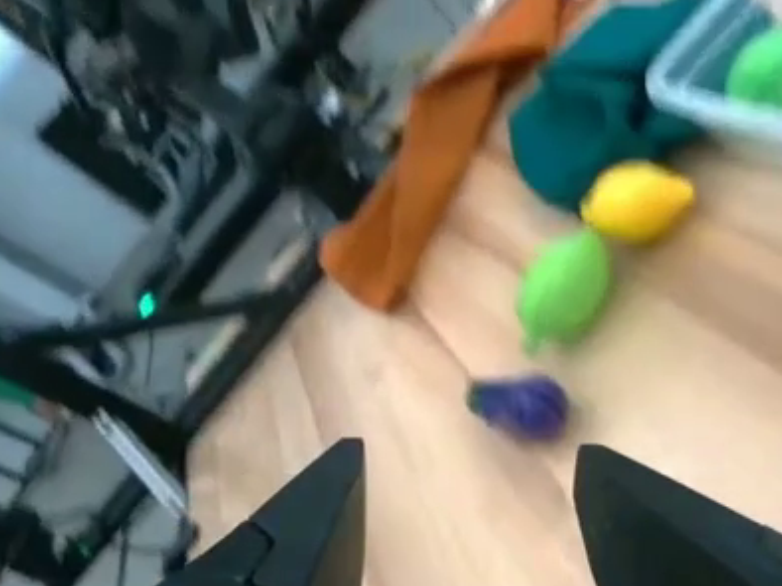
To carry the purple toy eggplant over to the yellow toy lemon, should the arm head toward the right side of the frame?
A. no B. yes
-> B
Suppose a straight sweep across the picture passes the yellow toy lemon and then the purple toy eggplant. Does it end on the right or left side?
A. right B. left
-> B
